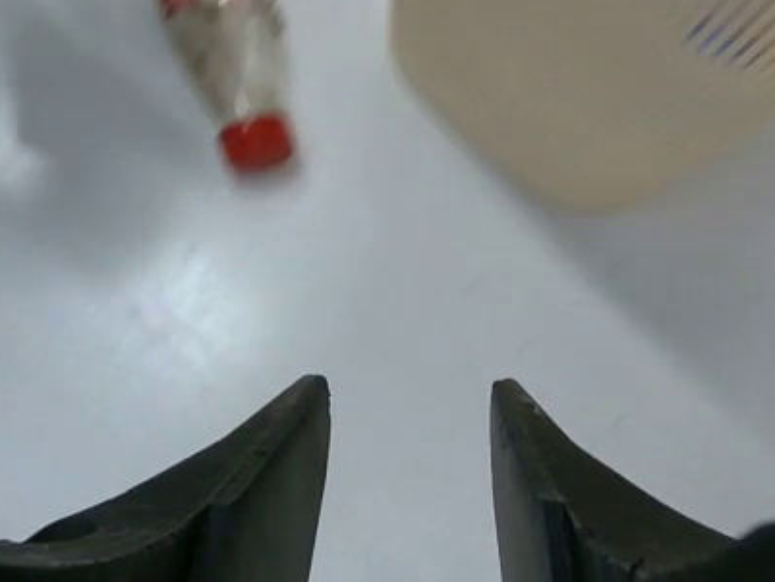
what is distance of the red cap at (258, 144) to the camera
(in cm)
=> Approximately 40.2 centimetres.
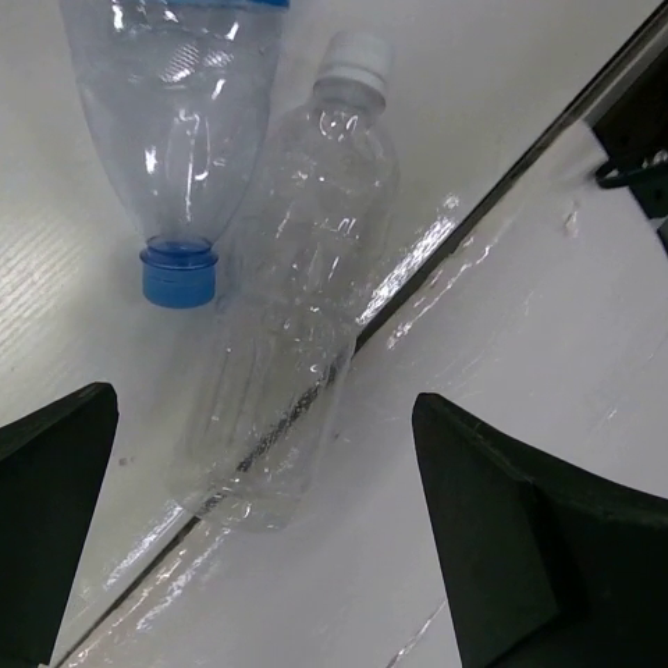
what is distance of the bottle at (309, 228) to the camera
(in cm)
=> Approximately 26.7 centimetres.
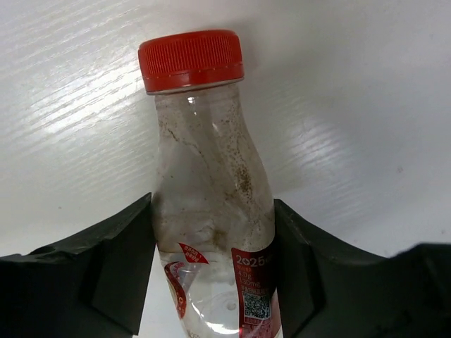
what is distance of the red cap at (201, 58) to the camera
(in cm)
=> Approximately 9.7 centimetres.
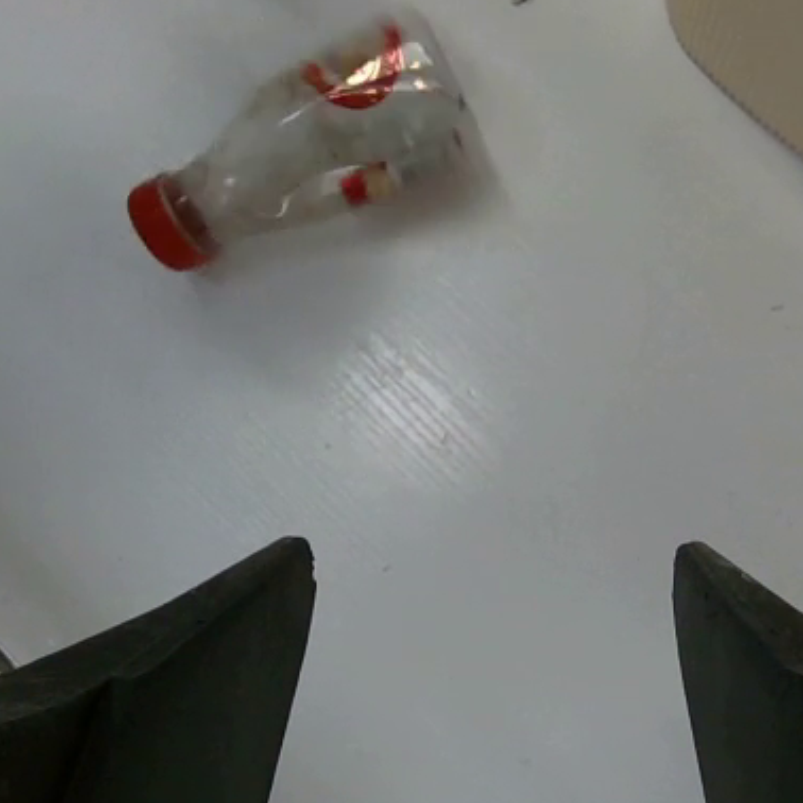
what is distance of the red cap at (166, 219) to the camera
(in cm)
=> Approximately 34.3 centimetres.
